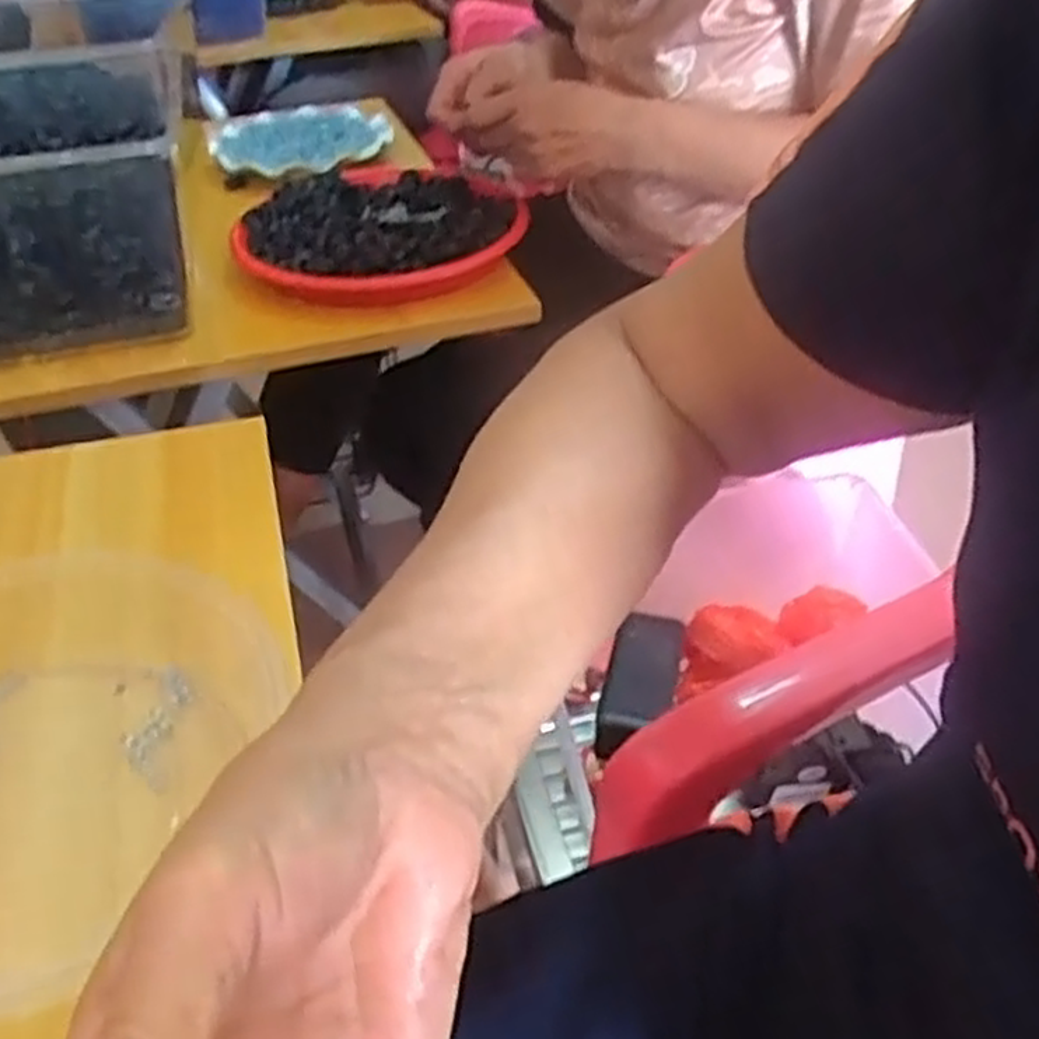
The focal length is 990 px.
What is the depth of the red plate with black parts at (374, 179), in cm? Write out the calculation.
Endpoints: (230, 233), (524, 233)
Actual size: about 24.4 cm
Size in the image = 524 - 230 = 294 px
Distance = focal length * actual size / size in the image = 990 * 24.4 / 294 = 82.2 cm
